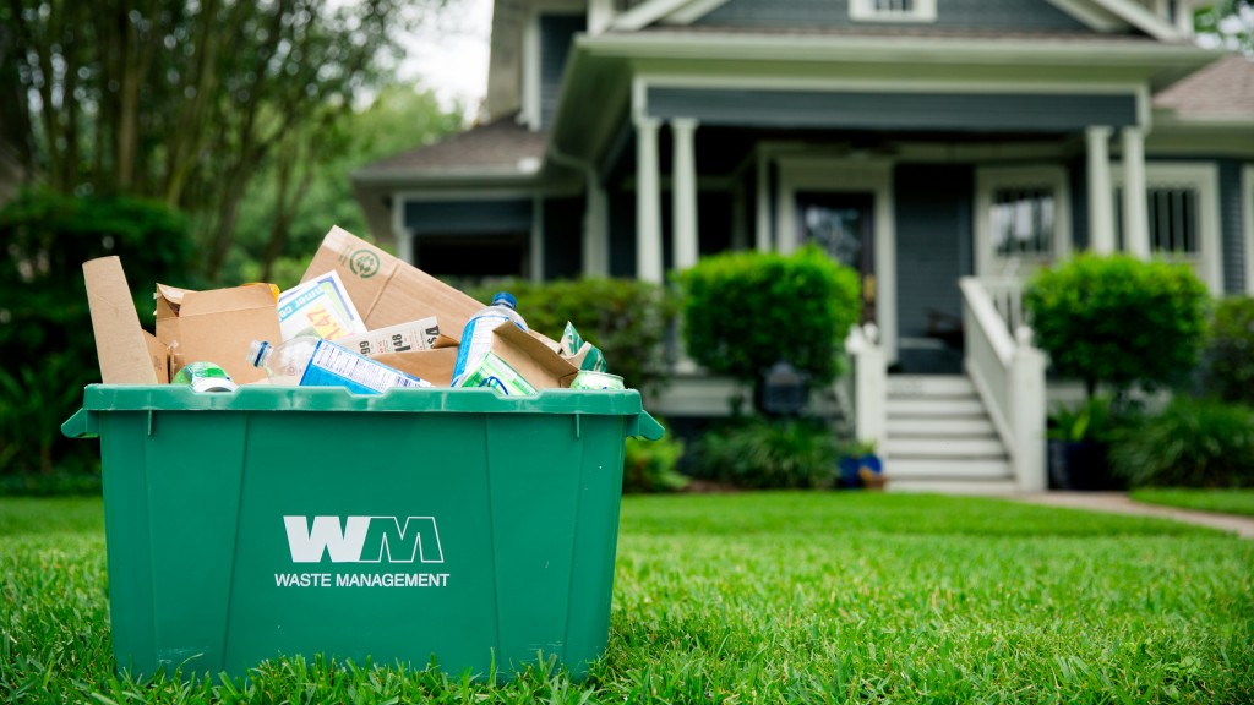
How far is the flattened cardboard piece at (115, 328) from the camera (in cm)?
260.9
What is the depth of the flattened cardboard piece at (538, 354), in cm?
270.9
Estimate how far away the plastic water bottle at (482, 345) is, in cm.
264.5
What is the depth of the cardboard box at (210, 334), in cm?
276.2
